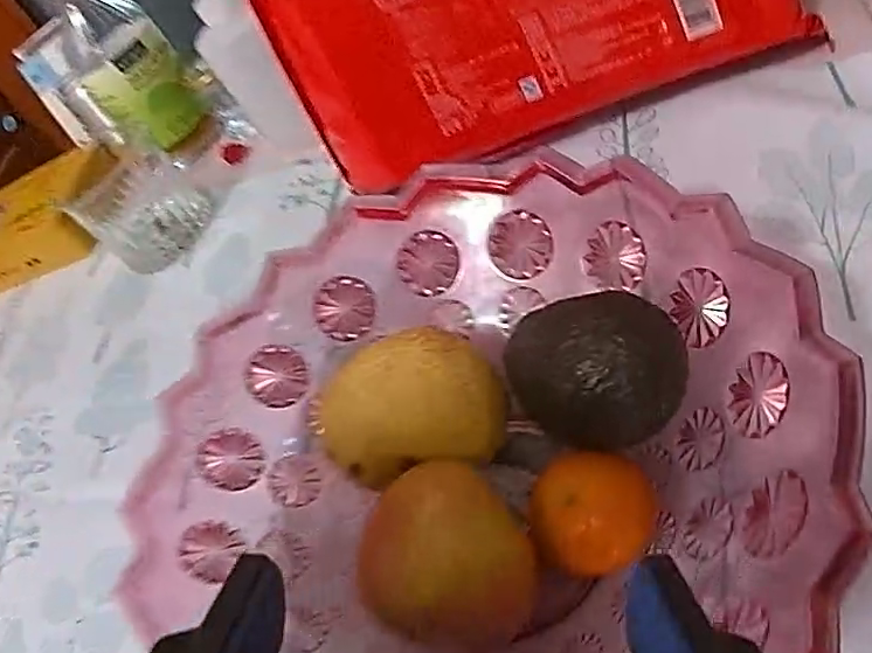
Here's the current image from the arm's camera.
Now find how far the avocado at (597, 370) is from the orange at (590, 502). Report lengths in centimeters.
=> 4.4
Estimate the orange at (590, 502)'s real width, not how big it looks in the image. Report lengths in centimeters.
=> 4.3
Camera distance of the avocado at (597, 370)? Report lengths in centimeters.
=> 23.3
